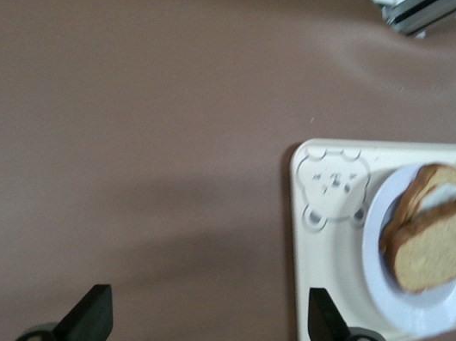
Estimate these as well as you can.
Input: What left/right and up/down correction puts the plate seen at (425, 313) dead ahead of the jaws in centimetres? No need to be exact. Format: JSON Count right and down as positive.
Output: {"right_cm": 28, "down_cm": 15}
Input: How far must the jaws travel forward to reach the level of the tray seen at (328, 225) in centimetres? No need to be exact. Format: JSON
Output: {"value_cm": 25}
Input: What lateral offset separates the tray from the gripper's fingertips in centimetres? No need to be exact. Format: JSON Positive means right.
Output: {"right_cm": 13}
